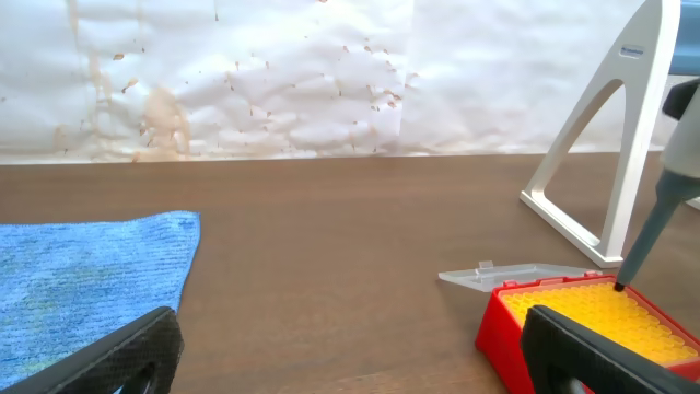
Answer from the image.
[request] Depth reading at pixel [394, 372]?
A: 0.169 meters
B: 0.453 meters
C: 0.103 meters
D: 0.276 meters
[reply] D
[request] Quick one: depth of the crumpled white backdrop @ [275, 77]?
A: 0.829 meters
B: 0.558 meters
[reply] B
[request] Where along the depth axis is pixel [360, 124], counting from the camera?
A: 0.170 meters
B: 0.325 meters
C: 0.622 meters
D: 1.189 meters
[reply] C
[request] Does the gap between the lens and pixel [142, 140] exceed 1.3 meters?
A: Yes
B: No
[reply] B
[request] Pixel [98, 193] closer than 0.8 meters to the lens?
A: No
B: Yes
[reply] B
